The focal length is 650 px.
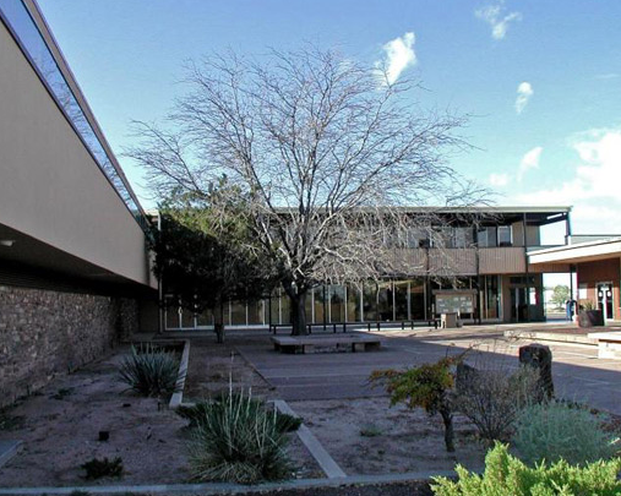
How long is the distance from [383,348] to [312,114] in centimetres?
833

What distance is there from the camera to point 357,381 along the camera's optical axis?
13.7m

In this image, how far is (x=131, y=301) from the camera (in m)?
32.2

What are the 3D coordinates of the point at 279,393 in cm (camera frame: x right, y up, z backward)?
(-57, -270, -1213)

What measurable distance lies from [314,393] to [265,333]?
66.9 feet

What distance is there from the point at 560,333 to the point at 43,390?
1870 cm

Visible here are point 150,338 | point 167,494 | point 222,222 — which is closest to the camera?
point 167,494

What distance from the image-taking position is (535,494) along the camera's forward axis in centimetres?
321

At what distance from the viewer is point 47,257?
392 inches

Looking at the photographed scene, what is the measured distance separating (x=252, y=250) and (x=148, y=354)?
10.4m

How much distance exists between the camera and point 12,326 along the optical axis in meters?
11.3

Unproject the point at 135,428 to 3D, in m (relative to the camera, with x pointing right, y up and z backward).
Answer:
(-2.29, -2.35, -8.62)

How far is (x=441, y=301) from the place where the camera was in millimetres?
33788

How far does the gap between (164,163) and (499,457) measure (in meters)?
20.2

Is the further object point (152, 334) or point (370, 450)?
point (152, 334)

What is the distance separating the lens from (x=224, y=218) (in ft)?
72.5

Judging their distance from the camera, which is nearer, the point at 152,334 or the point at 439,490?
the point at 439,490

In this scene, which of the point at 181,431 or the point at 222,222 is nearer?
the point at 181,431

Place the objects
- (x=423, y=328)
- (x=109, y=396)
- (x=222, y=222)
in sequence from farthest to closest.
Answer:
(x=423, y=328)
(x=222, y=222)
(x=109, y=396)

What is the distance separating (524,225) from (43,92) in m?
35.6

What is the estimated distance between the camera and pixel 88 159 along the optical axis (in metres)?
10.9

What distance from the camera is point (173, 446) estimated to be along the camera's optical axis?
7435 millimetres

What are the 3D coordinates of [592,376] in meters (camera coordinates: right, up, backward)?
(5.92, -2.70, -13.55)
